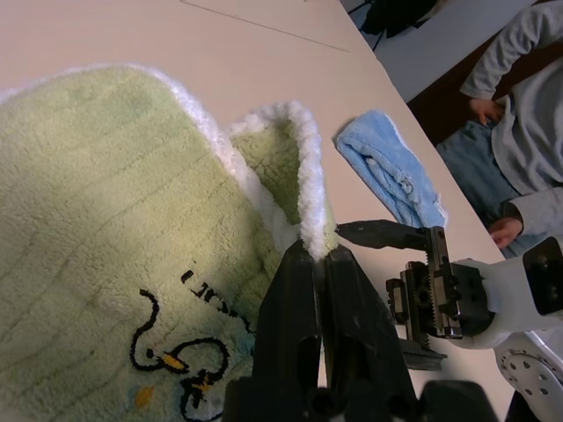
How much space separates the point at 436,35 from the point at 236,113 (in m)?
2.086

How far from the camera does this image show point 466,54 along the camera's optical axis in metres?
1.935

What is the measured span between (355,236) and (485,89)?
3.656 feet

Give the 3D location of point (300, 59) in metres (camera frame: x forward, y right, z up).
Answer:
(0.517, 0.029, 0.235)

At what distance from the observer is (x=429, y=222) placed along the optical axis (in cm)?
45.2

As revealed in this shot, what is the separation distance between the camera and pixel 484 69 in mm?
1071

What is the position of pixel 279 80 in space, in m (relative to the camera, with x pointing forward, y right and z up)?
(0.447, -0.002, 0.175)

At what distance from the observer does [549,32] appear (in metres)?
0.932

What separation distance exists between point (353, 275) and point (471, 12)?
2.300 m

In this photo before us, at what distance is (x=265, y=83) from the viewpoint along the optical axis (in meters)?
0.424

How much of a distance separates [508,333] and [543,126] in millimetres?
962

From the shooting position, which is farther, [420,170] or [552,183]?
[552,183]

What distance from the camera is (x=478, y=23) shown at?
184.5 centimetres

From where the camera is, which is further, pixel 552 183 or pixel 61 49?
pixel 552 183

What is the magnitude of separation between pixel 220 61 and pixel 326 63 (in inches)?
9.62

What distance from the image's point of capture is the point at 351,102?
0.557 metres

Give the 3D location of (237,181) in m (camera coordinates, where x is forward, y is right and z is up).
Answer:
(0.147, -0.018, 0.014)

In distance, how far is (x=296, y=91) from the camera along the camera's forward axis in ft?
1.513

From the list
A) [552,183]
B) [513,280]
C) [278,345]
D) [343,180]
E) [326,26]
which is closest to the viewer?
[278,345]

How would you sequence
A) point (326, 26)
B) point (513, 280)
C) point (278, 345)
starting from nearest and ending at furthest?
point (278, 345) → point (513, 280) → point (326, 26)

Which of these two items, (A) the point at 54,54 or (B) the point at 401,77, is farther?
(B) the point at 401,77

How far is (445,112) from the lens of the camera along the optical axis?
1.999m

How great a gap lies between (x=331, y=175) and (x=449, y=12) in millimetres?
2021
